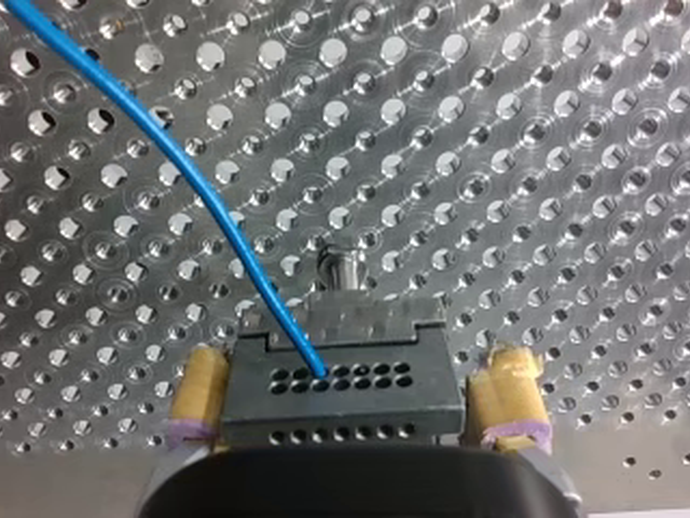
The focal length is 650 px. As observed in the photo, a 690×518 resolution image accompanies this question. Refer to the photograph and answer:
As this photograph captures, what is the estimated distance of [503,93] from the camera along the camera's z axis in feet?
0.73

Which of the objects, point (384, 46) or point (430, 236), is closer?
point (384, 46)

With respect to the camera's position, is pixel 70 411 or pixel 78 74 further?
pixel 70 411

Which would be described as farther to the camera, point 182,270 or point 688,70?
point 182,270

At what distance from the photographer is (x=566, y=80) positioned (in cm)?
22.1

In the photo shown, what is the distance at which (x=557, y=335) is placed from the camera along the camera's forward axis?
275 mm

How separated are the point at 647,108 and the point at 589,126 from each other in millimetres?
20

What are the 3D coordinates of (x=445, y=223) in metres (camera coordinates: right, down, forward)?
(0.038, -0.014, 0.247)

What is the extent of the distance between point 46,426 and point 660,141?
279mm

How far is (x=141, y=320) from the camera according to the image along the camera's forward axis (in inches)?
10.44

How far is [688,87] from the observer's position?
8.78 inches

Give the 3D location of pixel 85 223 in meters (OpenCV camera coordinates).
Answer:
(-0.096, -0.013, 0.243)

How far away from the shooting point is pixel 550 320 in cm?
27.1

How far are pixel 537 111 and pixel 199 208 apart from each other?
0.13 m

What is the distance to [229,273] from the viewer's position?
255mm

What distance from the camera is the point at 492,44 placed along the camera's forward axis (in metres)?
0.21

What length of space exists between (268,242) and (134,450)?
127 mm

